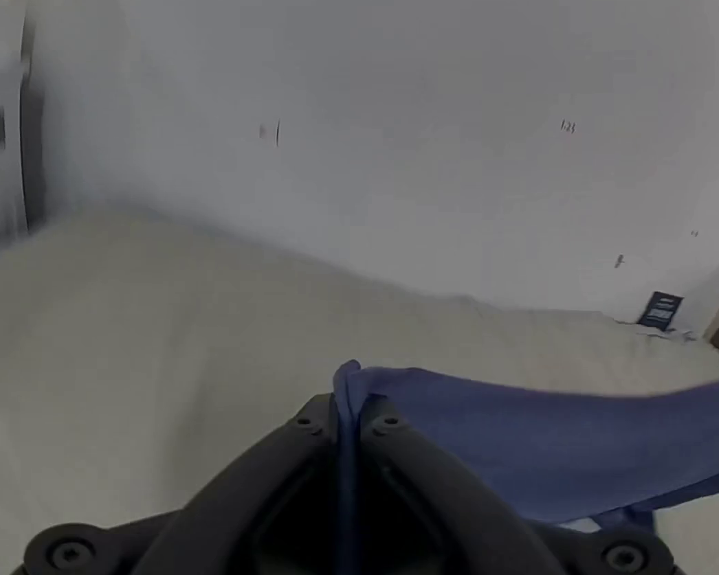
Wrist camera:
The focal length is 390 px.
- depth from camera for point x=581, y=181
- approx. 819 mm
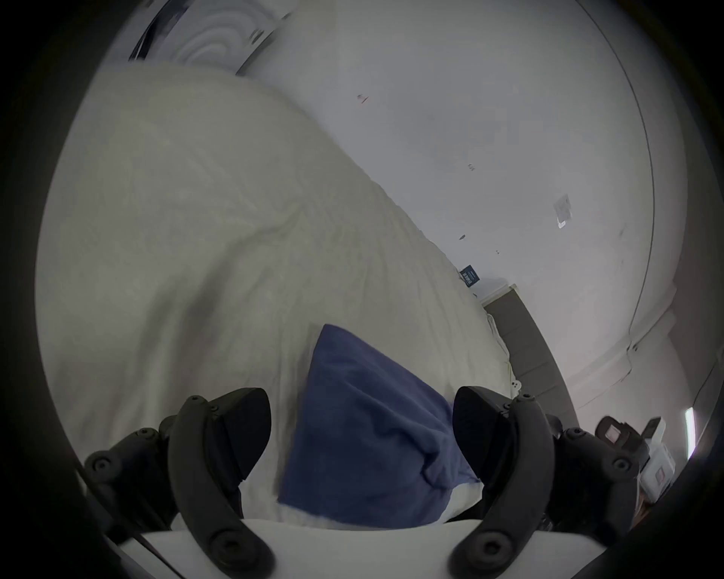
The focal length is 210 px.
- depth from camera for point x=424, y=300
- approx. 453 mm
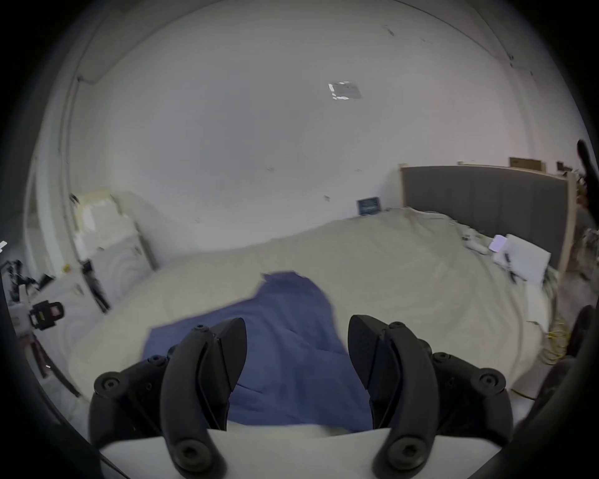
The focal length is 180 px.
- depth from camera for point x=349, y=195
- approx. 1224 mm
